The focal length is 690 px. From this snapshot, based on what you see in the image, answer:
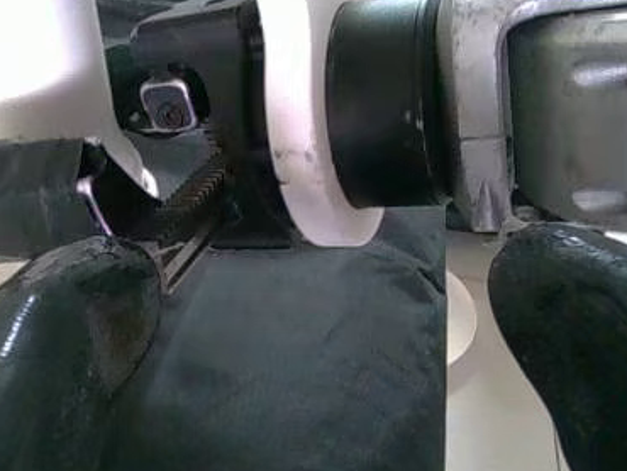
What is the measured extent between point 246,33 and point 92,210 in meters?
0.040

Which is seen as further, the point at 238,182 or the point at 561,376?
the point at 238,182

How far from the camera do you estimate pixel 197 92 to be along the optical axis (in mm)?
130

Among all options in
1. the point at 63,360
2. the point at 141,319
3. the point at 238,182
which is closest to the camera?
the point at 63,360

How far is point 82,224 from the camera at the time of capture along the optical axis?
11.3cm

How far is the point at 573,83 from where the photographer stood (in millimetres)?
98

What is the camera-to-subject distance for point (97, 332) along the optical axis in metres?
0.079

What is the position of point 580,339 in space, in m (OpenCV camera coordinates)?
(0.029, 0.011, 0.078)

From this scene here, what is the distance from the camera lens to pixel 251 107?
124 mm

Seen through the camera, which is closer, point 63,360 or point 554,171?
point 63,360

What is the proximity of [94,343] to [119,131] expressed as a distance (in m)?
0.090

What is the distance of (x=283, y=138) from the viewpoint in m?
0.120

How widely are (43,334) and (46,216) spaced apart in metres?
0.051

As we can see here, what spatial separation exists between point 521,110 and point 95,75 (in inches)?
3.50

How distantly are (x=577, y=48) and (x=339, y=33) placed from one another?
39 mm

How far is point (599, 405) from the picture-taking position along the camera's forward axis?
0.075 metres

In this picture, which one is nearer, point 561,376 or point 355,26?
point 561,376

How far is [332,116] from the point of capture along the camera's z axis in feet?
0.387

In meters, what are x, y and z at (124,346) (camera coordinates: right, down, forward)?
(-0.025, 0.015, 0.091)

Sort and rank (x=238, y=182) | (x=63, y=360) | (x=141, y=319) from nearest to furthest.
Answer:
(x=63, y=360), (x=141, y=319), (x=238, y=182)

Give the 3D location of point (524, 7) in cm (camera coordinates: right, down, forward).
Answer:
(3.0, -3.2, 10.0)

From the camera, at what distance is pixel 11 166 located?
117 millimetres

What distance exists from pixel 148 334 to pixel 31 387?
0.040 meters
